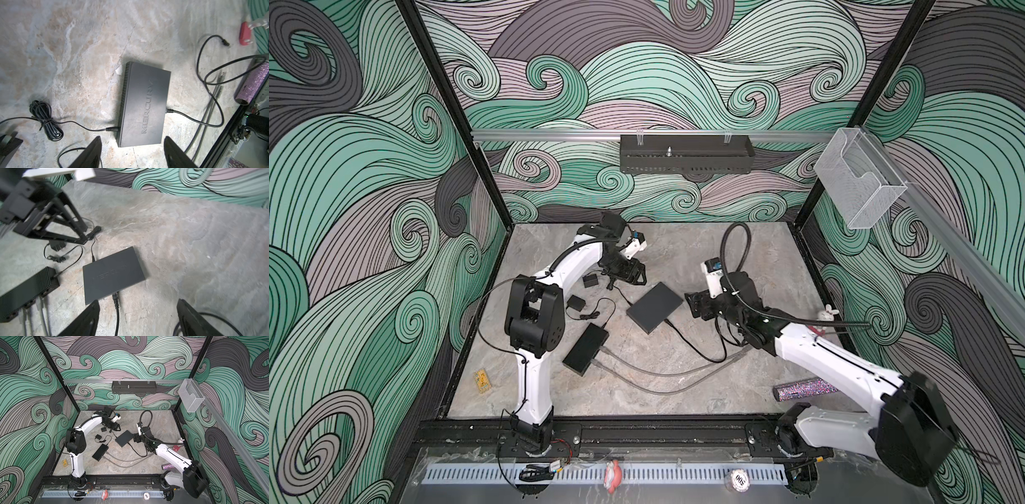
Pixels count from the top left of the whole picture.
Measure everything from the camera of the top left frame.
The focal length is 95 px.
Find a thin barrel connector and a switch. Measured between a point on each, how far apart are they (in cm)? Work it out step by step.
Thin barrel connector: pixel (112, 129), depth ≈ 18.7 cm
Switch: pixel (144, 104), depth ≈ 19.7 cm
Difference in the image plane ≈ 7.8 cm
Depth difference = 19.7 - 18.7 = 1.0 cm
Straight-line distance = sqrt(difference in the image plane^2 + depth difference^2) = sqrt(7.8^2 + 1.0^2) = 7.9 cm
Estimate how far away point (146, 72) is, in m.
0.20
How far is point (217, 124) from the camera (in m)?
0.34
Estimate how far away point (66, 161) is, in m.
0.17
